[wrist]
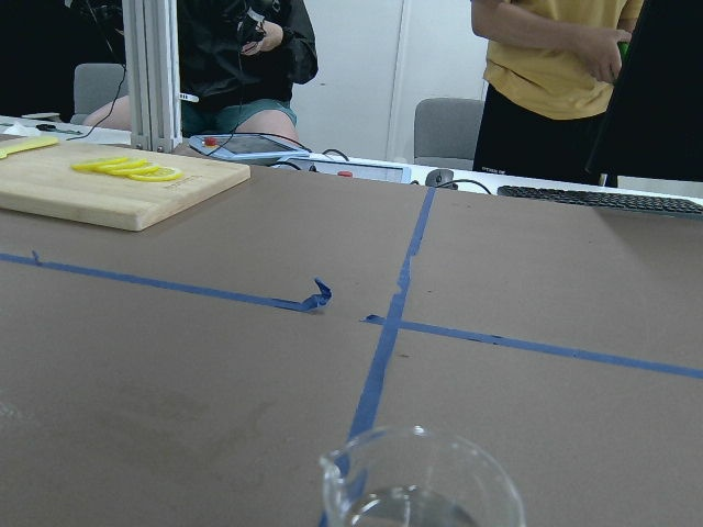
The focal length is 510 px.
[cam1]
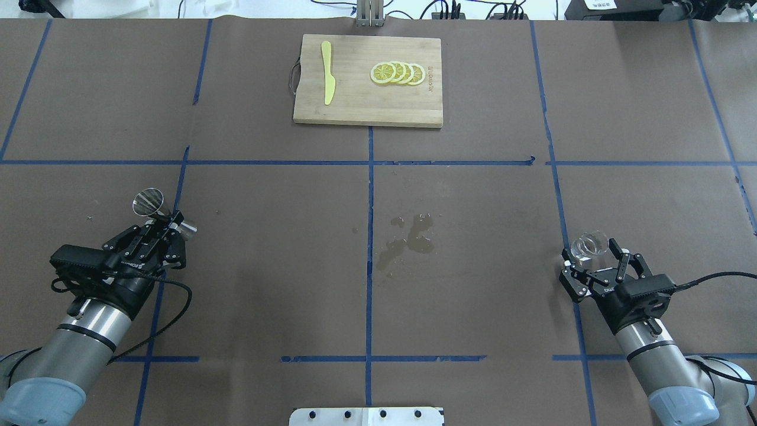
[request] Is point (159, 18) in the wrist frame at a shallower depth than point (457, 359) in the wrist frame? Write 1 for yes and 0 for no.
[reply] 0
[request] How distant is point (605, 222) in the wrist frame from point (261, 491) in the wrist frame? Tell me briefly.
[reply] It comes to 549 mm.
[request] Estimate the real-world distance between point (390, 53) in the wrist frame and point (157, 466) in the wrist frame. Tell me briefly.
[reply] Somewhere around 2486 mm.
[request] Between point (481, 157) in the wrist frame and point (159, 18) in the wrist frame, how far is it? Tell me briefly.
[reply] Best guess: 1046 mm.
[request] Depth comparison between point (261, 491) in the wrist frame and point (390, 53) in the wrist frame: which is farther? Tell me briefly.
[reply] Point (390, 53) in the wrist frame lies farther out.
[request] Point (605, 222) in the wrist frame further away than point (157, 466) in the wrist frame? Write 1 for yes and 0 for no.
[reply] 1
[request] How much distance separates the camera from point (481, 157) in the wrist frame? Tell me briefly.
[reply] Close to 1495 mm.
